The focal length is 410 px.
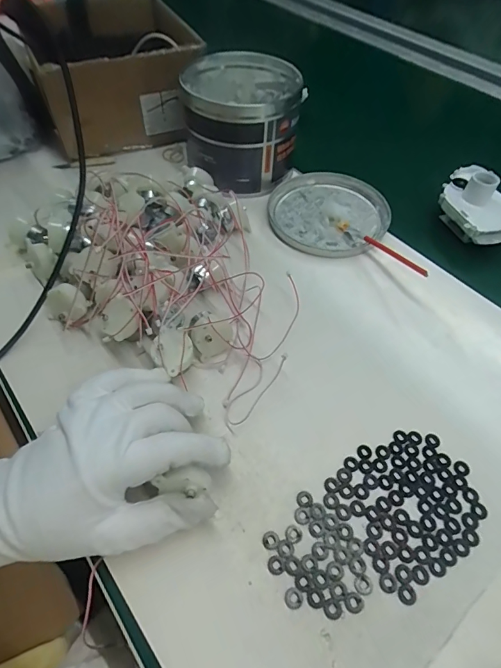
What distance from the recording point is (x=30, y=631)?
0.333 metres

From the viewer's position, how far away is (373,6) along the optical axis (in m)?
1.372

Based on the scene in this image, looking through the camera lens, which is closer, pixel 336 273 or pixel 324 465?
pixel 324 465

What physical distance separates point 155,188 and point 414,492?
0.345 metres

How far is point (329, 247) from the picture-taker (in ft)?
1.390

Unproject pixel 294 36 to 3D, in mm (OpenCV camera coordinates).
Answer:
(136, -917, 1266)

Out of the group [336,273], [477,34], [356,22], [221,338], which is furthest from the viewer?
[477,34]

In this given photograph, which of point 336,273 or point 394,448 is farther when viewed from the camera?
point 336,273

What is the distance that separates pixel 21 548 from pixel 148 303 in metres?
0.180

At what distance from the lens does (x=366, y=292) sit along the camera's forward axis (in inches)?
15.13

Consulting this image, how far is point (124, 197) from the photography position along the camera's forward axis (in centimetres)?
38.5

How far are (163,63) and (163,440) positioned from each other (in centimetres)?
43.3

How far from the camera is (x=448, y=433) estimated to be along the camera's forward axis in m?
0.305

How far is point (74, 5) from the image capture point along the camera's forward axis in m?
0.523

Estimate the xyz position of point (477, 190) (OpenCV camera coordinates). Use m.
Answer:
(0.235, -0.148, 0.425)

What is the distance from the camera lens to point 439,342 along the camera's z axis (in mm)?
352

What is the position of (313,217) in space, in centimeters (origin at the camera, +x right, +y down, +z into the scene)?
(6.9, -12.8, 44.9)

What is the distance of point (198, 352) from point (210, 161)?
0.763 ft

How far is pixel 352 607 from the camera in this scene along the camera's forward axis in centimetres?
23.9

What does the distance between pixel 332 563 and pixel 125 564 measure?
4.94 inches

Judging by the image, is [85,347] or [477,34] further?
[477,34]

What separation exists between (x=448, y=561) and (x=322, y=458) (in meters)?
0.096

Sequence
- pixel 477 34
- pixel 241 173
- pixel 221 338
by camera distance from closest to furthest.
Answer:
pixel 221 338
pixel 241 173
pixel 477 34
